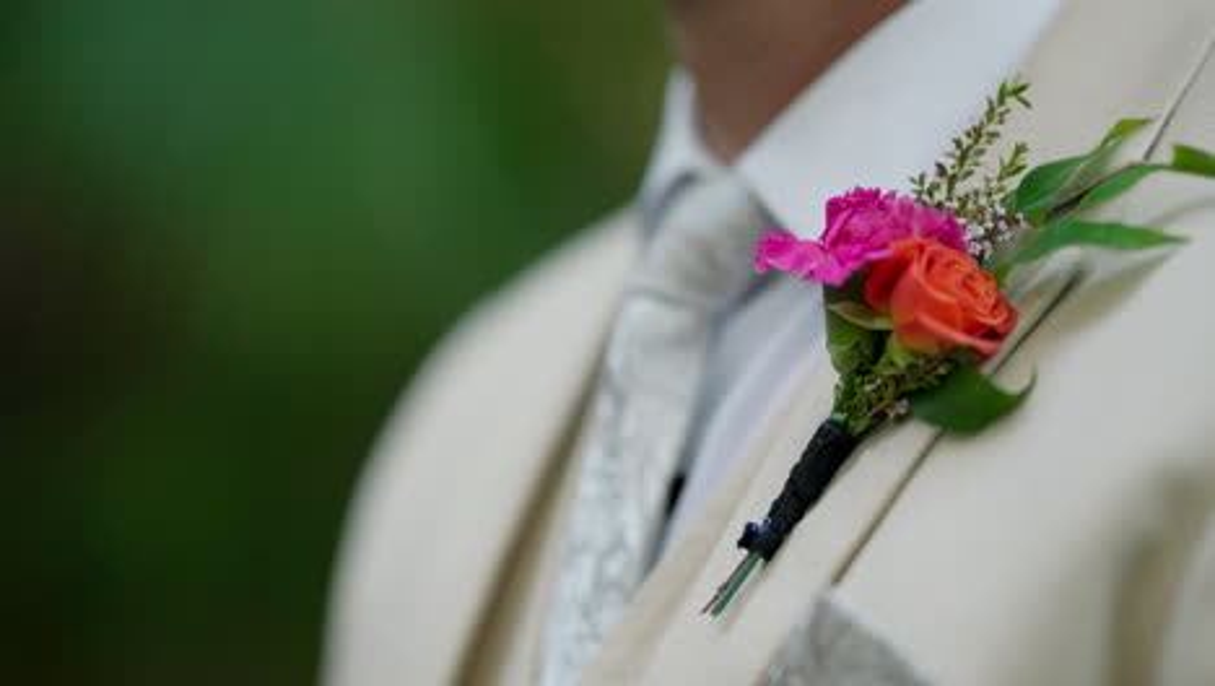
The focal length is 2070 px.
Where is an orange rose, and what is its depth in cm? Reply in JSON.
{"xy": [938, 300], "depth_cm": 50.8}
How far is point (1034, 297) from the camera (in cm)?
53.3
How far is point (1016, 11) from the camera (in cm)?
61.6
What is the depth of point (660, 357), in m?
0.71
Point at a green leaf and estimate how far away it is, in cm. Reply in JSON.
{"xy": [1086, 237], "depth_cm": 50.6}
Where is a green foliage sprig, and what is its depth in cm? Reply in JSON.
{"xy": [982, 188], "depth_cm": 55.4}
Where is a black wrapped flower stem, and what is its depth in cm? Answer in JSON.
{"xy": [790, 505], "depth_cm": 54.5}
